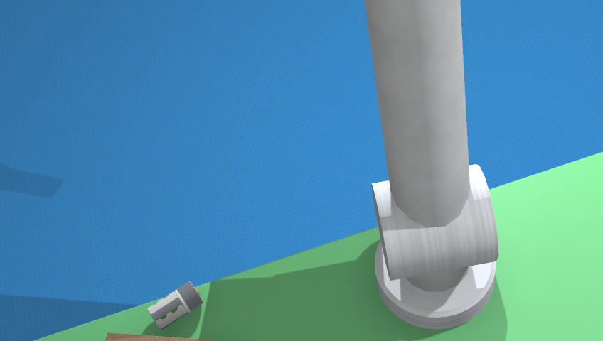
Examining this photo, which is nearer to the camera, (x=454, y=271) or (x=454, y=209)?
(x=454, y=209)

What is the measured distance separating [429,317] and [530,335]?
9.8 cm

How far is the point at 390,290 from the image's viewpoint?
33.69 inches

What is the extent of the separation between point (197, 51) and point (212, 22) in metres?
0.087

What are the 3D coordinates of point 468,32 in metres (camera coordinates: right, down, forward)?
(0.349, -0.289, 1.893)

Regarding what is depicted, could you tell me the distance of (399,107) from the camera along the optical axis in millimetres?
681

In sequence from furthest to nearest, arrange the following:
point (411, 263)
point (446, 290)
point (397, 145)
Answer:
1. point (446, 290)
2. point (411, 263)
3. point (397, 145)

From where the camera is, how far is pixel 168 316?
34.98 inches

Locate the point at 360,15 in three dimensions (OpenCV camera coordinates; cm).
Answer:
(12.7, -33.5, 196.0)

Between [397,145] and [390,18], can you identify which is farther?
[397,145]

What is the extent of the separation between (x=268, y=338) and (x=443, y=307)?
17.4 cm

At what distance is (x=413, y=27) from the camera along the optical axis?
2.053 ft

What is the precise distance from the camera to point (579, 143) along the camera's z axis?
1706 millimetres

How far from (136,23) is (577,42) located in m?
0.957

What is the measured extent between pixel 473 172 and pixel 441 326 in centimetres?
16.3

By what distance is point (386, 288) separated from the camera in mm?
858

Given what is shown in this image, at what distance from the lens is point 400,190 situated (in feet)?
2.460

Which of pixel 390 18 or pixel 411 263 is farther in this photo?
pixel 411 263

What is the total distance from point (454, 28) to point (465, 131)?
10.6 cm

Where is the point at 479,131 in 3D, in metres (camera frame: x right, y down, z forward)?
(0.345, -0.076, 1.752)

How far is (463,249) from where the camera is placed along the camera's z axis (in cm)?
77.0

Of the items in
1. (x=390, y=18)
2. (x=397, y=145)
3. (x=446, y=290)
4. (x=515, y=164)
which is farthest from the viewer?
(x=515, y=164)

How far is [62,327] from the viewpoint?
164.0 centimetres
